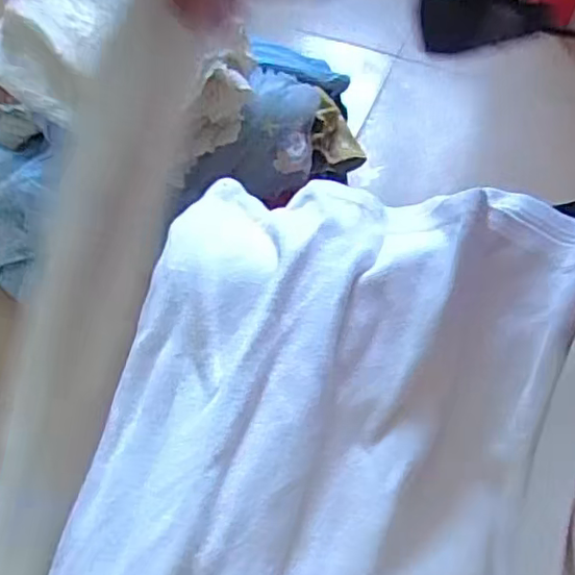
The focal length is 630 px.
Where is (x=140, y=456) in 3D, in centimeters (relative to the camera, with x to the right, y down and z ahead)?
(-6.5, 7.6, 28.3)

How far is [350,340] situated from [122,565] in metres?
0.14

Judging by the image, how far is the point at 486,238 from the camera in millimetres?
322

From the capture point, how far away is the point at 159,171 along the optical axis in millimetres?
720

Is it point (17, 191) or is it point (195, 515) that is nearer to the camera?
point (195, 515)

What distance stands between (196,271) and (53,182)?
1.454 ft

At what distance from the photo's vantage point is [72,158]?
70.8 centimetres

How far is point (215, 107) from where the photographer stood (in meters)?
0.69

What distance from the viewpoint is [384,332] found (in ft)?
1.01

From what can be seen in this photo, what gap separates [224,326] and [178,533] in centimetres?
9.6

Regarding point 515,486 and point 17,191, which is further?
point 17,191

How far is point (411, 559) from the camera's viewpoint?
26.9 cm

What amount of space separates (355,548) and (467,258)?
14.9cm

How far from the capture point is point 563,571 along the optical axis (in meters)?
0.23

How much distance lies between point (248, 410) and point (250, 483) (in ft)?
0.10

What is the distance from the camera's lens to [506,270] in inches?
12.78

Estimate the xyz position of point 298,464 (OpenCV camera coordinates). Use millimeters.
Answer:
(5, 77, 272)

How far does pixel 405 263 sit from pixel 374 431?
0.288 ft

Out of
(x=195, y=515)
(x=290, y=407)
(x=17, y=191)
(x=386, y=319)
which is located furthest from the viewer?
(x=17, y=191)

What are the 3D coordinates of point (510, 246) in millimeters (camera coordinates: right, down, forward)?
(121, -22, 331)

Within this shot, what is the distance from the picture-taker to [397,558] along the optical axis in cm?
26.8

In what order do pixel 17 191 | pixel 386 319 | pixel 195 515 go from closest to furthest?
pixel 195 515
pixel 386 319
pixel 17 191

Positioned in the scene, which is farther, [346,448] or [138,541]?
[346,448]
